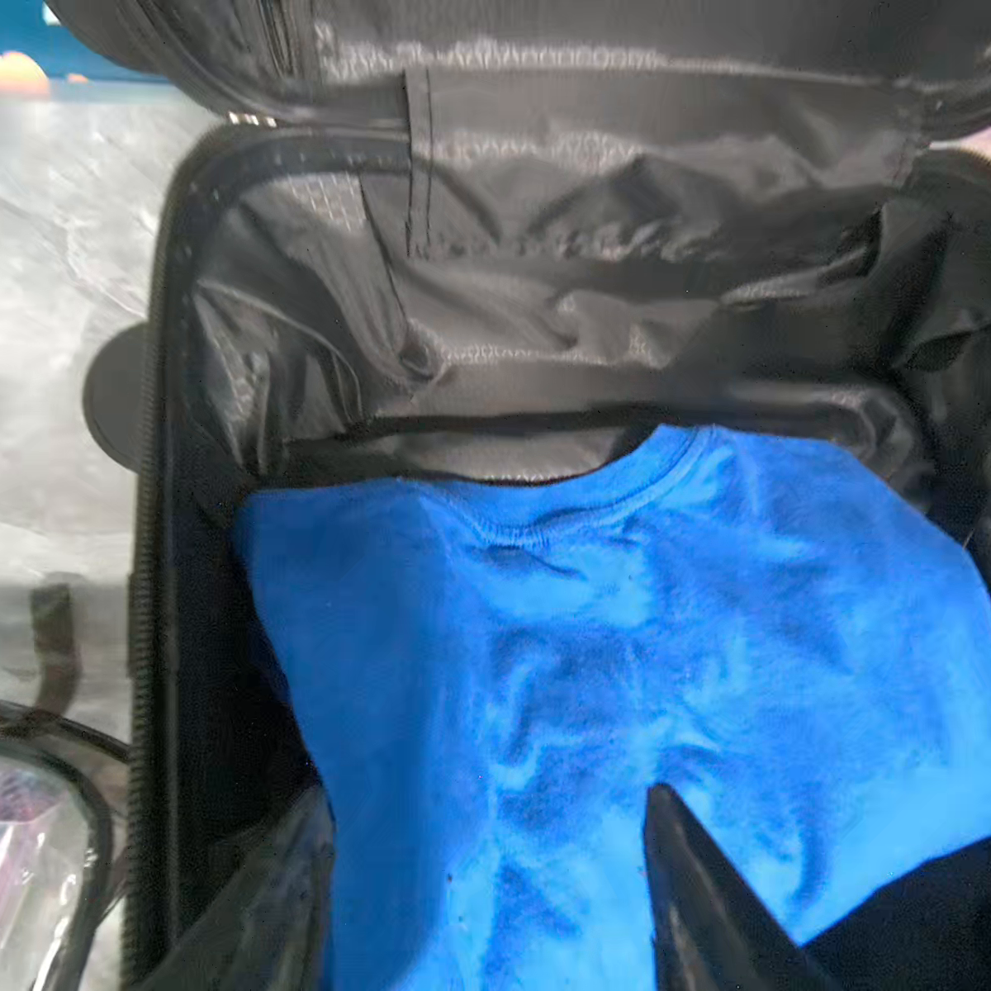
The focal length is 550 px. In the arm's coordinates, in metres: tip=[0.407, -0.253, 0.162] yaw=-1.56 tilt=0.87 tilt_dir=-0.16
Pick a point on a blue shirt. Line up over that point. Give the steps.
Blue shirt: at (588, 617)
Going straight down, the gripper lands at: (451, 795)
Error right in the image ≈ 0.057 m
Error up in the image ≈ 0.053 m
Image right, in the arm's axes = (cos(yaw), sin(yaw)) = (cos(-1.56), sin(-1.56)) = (0.011, -1.000)
Image up, in the arm's axes = (-sin(yaw), cos(yaw)) = (1.000, 0.011)
Move = error right × image right + error up × image up = 0.057 × (0.011, -1.000) + 0.053 × (1.000, 0.011) = (0.054, -0.056) m
New position = tip + move = (0.407, -0.253) + (0.054, -0.056) = (0.461, -0.309) m
Length of the move = √(0.054² + (-0.056)²) = 0.078 m
Already lined up (within 0.02 m)? 0.078 ≥ 0.02, so no
